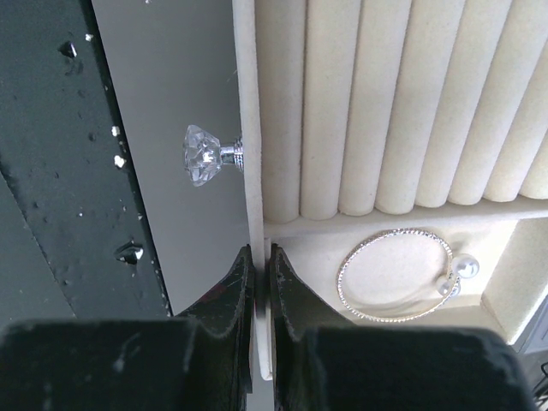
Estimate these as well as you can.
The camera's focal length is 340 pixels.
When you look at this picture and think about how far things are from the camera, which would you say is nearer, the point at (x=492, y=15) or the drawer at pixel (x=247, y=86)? the drawer at pixel (x=247, y=86)
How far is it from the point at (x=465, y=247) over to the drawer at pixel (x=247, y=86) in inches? 7.5 inches
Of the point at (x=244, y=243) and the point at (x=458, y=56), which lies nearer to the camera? the point at (x=458, y=56)
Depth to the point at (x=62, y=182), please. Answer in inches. 7.2 inches
